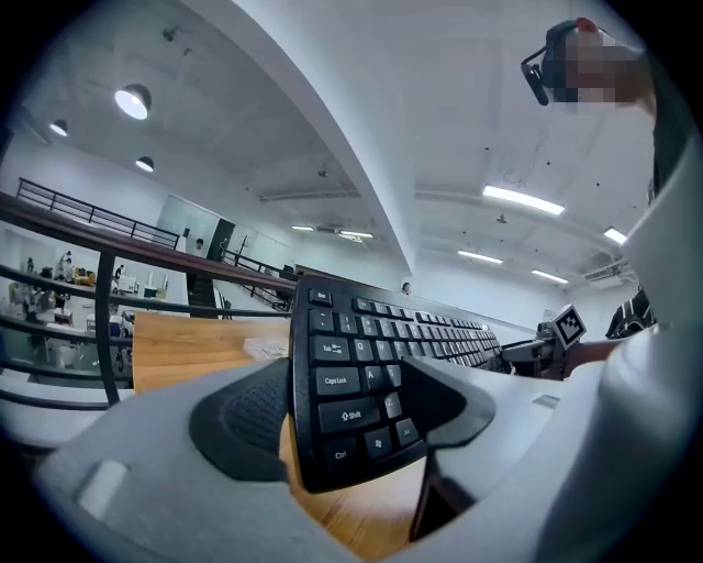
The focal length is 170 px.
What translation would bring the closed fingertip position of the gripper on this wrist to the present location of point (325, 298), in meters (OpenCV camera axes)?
(-0.028, -0.038, 0.021)

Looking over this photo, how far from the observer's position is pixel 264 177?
444.9 cm

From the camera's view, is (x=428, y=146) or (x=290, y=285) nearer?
(x=290, y=285)

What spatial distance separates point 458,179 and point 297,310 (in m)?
3.826

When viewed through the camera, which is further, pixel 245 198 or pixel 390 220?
pixel 245 198

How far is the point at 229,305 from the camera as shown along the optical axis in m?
4.205

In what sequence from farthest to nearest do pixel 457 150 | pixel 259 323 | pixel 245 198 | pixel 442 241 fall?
1. pixel 245 198
2. pixel 442 241
3. pixel 457 150
4. pixel 259 323

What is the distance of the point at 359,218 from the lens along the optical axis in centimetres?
549.1

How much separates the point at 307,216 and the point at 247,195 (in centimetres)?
257.2

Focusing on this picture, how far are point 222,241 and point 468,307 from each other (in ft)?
30.795

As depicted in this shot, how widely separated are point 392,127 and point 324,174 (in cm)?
148.5

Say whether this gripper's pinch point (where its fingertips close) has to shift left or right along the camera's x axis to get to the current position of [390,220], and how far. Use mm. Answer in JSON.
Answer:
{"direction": "right", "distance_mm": 583}

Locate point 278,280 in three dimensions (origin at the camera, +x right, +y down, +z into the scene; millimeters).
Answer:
(-467, 9, 1018)

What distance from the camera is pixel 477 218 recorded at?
3.339 metres

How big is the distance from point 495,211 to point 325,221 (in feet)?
18.920

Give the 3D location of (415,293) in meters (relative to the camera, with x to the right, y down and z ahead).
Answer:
(2.303, 0.481, 5.662)

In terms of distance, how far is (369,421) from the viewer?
9.3cm

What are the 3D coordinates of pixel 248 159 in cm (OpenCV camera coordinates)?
(-284.3, -333.4, 359.1)

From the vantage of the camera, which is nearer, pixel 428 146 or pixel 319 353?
pixel 319 353

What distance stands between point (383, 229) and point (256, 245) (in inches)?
234.50

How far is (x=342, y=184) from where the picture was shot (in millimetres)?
3907

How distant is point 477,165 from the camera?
2104mm

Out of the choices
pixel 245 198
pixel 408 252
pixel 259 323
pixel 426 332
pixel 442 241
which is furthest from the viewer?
pixel 245 198

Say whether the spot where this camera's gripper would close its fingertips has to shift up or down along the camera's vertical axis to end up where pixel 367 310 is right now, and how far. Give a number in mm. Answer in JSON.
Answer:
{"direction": "up", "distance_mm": 27}

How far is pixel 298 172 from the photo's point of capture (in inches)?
151.56

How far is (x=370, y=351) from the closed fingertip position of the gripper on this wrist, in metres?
0.012

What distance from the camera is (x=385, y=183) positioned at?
1.968 metres
